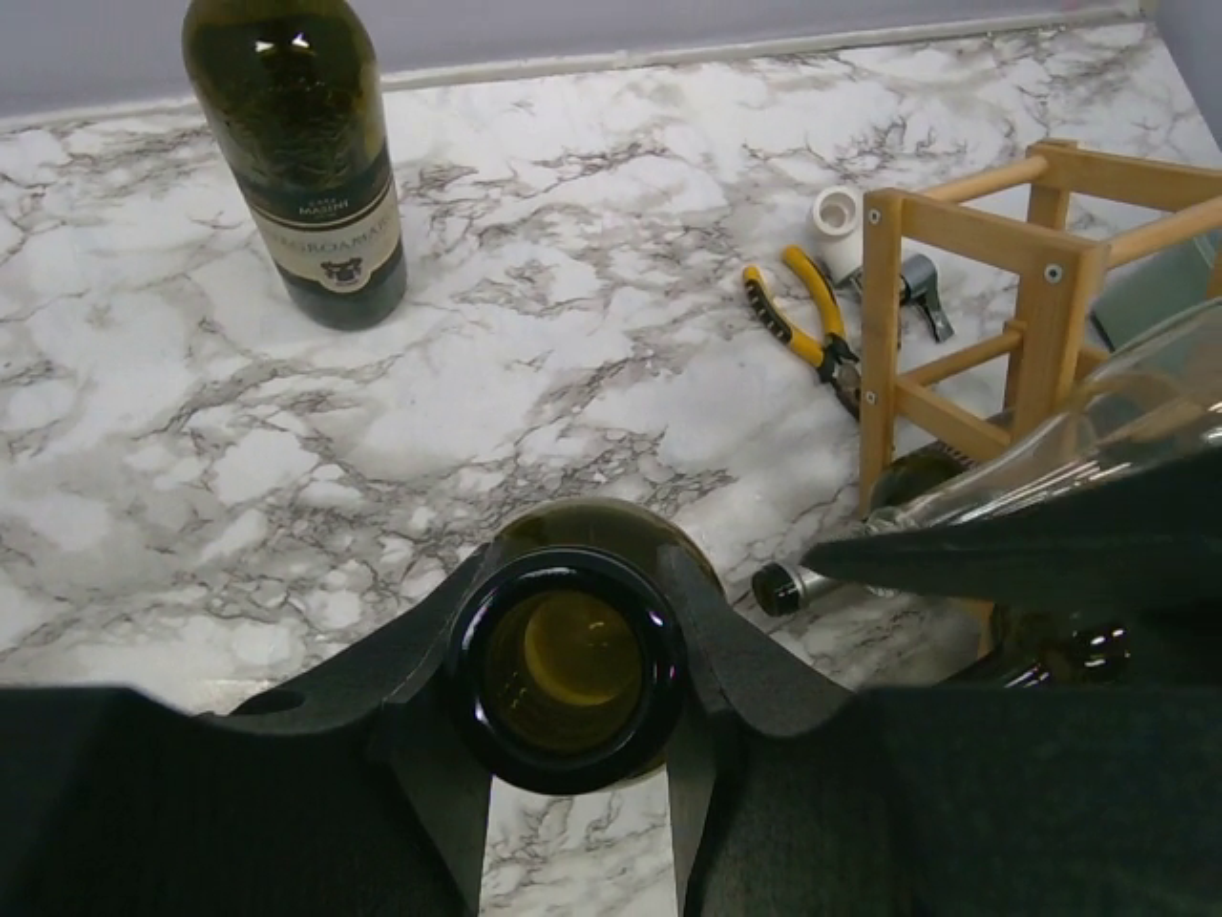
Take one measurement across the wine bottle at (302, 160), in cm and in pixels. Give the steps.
Physical size ≈ 6.8 cm
Endpoints: (232, 171), (386, 148)
Size in the image = √((386 - 232)² + (171 - 148)²) = 156 px
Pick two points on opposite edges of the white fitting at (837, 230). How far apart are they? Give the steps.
Physical size ≈ 6.6 cm
Endpoints: (837, 186), (837, 283)
Size in the image = 283 - 186 = 97 px
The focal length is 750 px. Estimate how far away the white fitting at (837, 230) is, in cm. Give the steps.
Distance from the camera = focal length × physical size / size in the image = 750 × 6.6 / 97 = 51.0 cm
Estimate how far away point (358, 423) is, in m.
0.46
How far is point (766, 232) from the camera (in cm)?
55.3
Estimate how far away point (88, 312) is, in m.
0.44
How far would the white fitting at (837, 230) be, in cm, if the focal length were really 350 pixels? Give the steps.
Distance from the camera = focal length × physical size / size in the image = 350 × 6.6 / 97 = 23.8 cm
